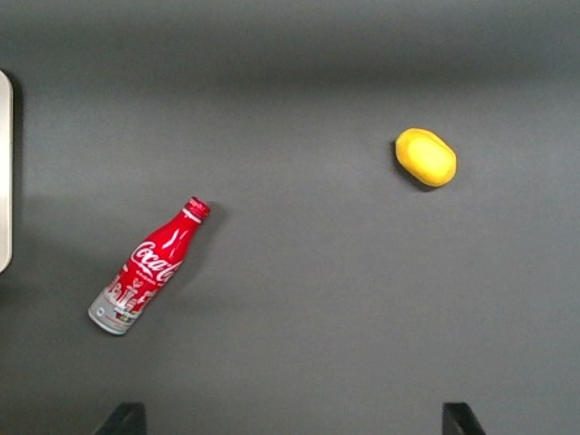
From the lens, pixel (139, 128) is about 25.9 inches away.
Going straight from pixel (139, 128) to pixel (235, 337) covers 11.6 inches.
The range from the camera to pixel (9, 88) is 26.2 inches.
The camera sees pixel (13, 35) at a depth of 26.4 inches.
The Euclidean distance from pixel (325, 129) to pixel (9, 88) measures 16.0 inches.
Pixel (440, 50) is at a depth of 25.3 inches.
